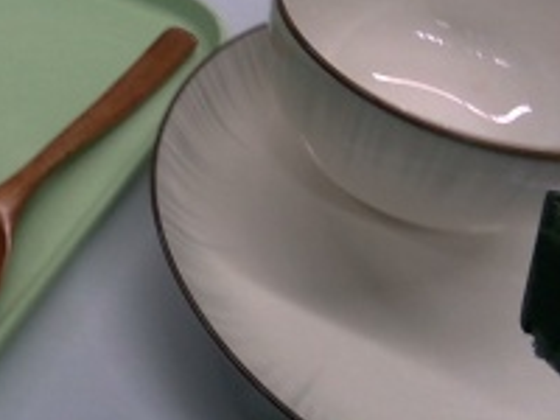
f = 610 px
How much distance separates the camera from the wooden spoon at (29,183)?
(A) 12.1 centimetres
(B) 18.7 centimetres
B
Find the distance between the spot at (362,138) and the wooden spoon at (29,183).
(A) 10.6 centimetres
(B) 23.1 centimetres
A
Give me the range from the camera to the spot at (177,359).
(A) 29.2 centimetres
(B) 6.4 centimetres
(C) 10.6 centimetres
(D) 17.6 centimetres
D
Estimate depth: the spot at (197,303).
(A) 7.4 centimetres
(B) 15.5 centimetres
B
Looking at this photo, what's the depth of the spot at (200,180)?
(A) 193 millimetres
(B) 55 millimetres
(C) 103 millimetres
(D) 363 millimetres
A
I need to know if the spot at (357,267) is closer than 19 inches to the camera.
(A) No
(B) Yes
B
